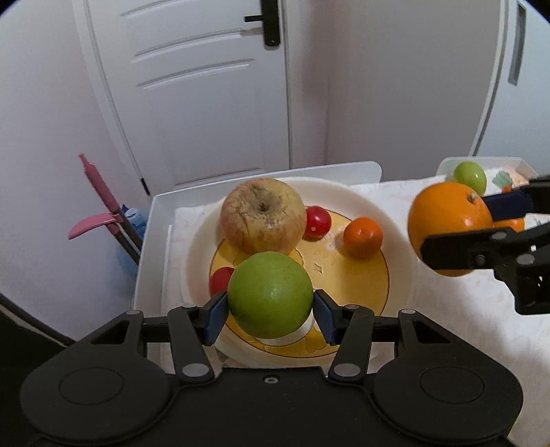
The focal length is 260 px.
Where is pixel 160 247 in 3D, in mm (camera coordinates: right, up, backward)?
(-111, -10, -238)

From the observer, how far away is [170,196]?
26.8 centimetres

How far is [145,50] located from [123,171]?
0.590m

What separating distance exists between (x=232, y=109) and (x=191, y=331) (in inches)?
43.86

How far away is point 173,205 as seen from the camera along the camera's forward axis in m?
0.274

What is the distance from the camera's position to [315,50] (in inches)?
33.76

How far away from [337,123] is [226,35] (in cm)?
61.0

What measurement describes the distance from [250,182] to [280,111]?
3.286 ft

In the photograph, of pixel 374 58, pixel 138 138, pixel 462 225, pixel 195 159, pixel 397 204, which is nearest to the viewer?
pixel 462 225

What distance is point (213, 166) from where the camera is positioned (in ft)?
3.993

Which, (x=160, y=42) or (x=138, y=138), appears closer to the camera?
(x=160, y=42)

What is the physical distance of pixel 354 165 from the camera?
28.4cm

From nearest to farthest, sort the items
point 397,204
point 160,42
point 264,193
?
1. point 264,193
2. point 397,204
3. point 160,42

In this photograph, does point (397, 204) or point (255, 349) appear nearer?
point (255, 349)

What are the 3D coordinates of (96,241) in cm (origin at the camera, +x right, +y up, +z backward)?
(-64.4, -1.4, -78.1)

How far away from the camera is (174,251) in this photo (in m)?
0.246

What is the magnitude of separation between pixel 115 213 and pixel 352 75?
877 mm

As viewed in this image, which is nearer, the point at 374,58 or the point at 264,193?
the point at 264,193

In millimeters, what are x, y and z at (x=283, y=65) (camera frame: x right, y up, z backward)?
(47, 720, -896)

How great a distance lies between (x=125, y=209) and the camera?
1.041 metres

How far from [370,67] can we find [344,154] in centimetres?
44.6

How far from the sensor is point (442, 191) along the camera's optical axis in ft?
0.401

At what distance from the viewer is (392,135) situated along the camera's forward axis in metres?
0.661
